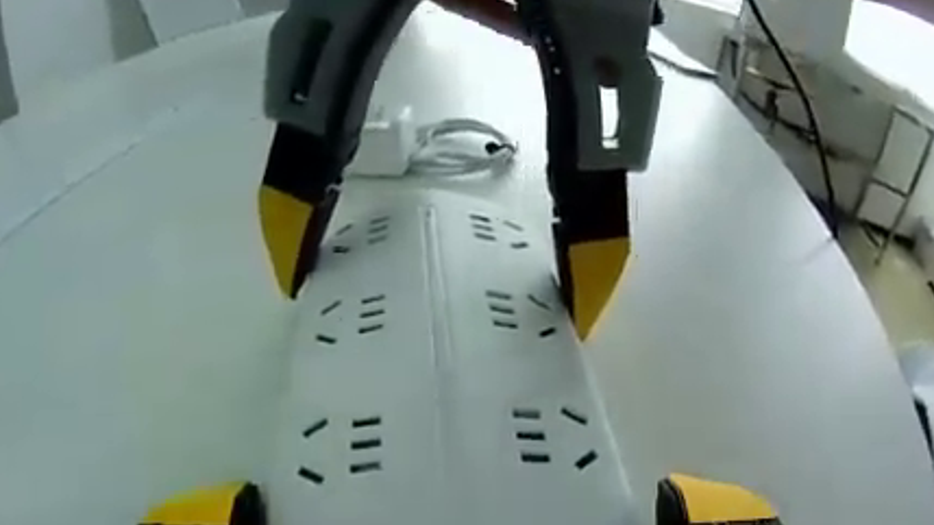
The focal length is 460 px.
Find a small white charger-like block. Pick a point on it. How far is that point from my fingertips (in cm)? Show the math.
Where the fingertips would meet: at (440, 453), depth: about 12.4 cm
Small white charger-like block: at (390, 136), depth: about 25.2 cm
Ahead = object depth - fingertip depth = 25.2 - 12.4 = 12.8 cm
Right of the fingertips: about -3.1 cm
Down from the fingertips: about -13.0 cm
Straight-line distance = sqrt(ahead^2 + right^2 + down^2) = sqrt(12.8^2 + (-3.1)^2 + (-13.0)^2) = 18.5 cm
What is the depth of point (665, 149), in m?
0.34
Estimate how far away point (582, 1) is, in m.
0.10
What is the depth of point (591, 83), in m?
0.11
